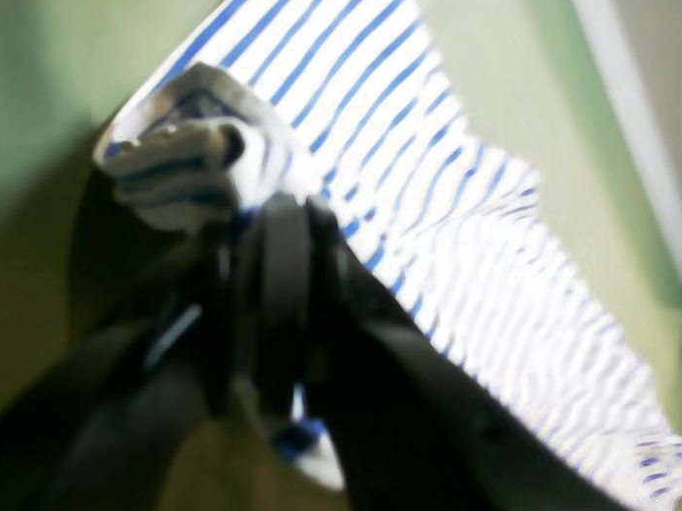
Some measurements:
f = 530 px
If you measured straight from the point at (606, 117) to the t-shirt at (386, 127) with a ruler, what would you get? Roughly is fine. About 298 mm.
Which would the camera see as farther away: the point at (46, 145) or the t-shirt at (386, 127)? The t-shirt at (386, 127).
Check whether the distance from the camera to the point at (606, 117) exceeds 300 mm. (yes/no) Yes.
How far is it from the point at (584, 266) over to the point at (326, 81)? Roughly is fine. About 311 mm.
